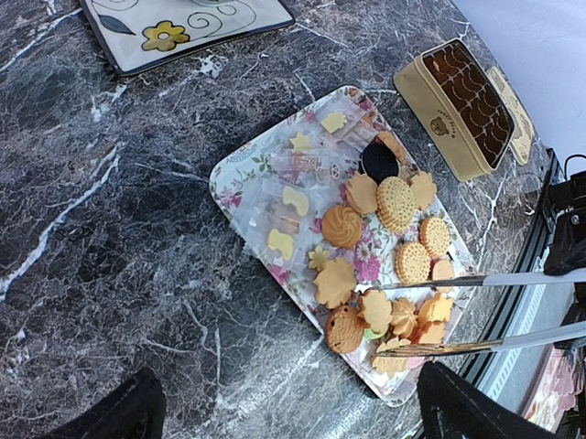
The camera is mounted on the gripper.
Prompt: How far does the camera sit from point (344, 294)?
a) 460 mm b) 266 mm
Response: b

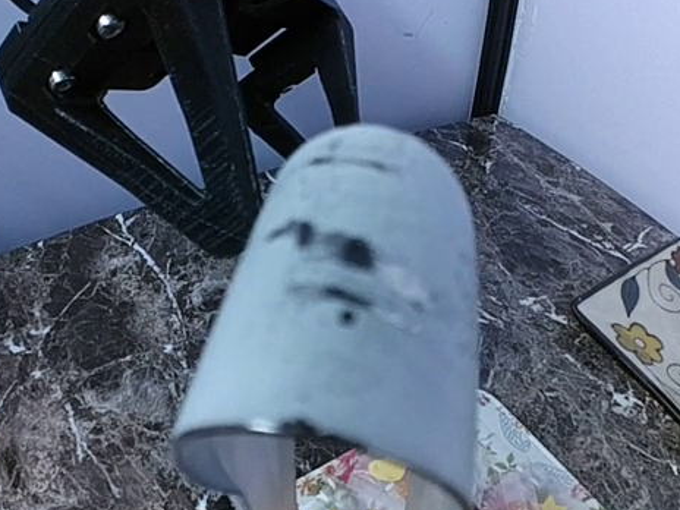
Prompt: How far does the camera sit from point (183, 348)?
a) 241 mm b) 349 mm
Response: b

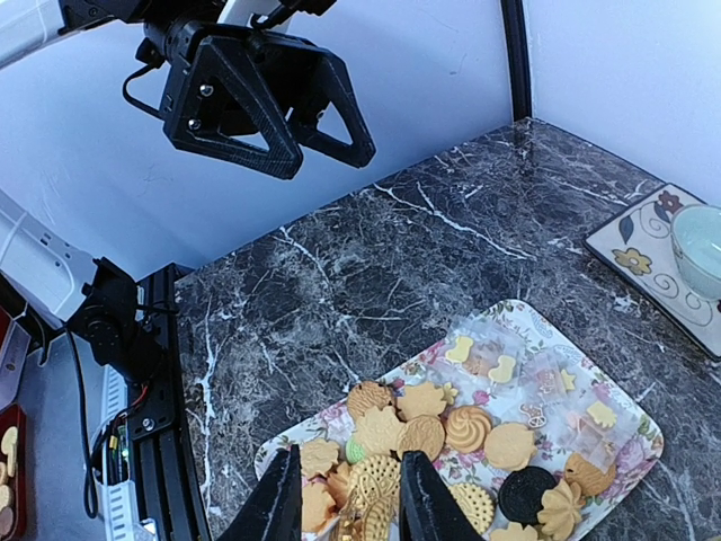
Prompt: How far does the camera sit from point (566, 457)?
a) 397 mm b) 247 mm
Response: b

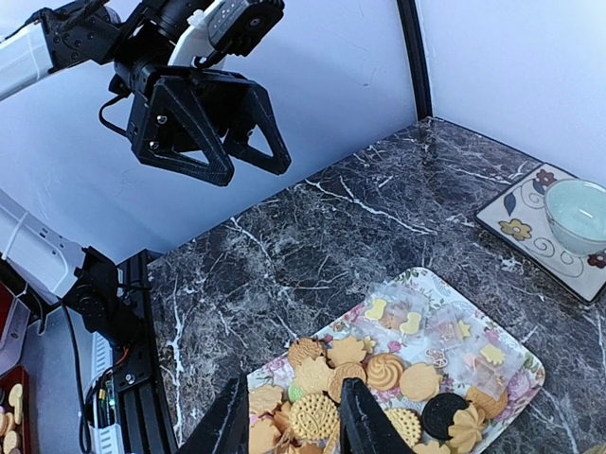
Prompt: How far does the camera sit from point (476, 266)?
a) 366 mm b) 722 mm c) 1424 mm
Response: a

